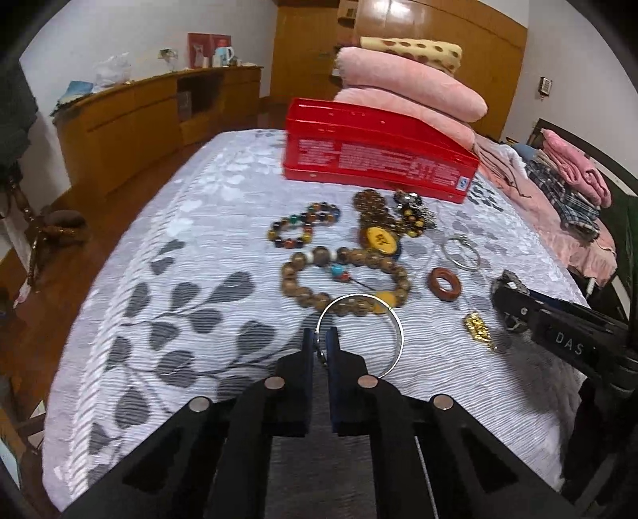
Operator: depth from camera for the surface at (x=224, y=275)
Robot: Its depth is about 6.0 in.
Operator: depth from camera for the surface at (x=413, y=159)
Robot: Its depth is about 9.5 in.
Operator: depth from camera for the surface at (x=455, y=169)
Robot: Its depth is about 9.8 in.
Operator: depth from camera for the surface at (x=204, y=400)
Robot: Its depth is about 2.5 in.
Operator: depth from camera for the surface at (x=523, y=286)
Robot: Its depth is about 6.1 in.
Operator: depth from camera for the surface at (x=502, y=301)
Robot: Its depth is about 5.9 in.
